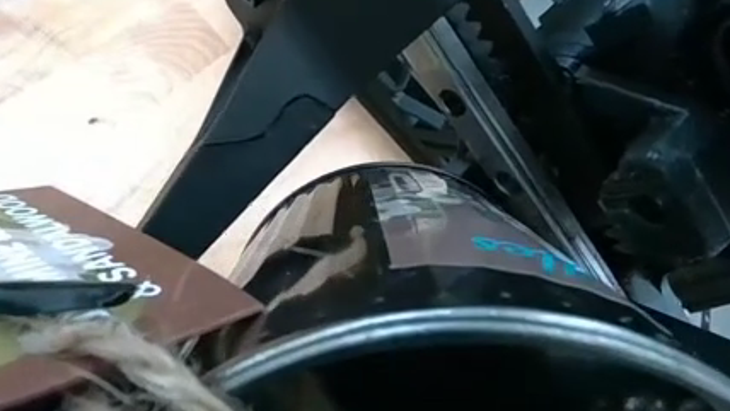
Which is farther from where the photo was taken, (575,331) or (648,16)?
(648,16)

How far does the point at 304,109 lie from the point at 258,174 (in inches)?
0.52

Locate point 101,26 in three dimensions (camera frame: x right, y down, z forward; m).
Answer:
(-0.171, -0.116, 0.351)

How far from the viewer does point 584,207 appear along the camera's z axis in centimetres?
12.6

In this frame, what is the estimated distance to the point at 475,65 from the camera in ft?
0.364

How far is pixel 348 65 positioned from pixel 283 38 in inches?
0.43

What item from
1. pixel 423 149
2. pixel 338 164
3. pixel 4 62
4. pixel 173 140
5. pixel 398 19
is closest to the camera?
pixel 398 19

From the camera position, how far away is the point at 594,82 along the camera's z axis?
0.109 meters

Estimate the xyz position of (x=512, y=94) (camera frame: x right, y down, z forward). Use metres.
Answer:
(0.030, -0.023, 0.115)

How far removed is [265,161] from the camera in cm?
9.2

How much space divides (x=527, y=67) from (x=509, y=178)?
0.026 metres

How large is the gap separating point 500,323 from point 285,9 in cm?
5.5

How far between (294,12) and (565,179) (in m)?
0.071

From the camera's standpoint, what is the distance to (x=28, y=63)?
0.311 metres

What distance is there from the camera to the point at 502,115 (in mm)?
115

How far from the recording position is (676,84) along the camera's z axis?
0.110m

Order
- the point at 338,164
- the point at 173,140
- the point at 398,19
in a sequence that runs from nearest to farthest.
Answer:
the point at 398,19 < the point at 173,140 < the point at 338,164

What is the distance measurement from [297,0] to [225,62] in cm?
34.4

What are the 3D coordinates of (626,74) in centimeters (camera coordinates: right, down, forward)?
(5.0, -2.5, 10.9)

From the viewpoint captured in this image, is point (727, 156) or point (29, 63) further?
point (29, 63)

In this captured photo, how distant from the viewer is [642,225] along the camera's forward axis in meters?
0.115

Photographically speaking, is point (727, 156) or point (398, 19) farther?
point (727, 156)

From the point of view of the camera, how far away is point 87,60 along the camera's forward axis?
1.100ft
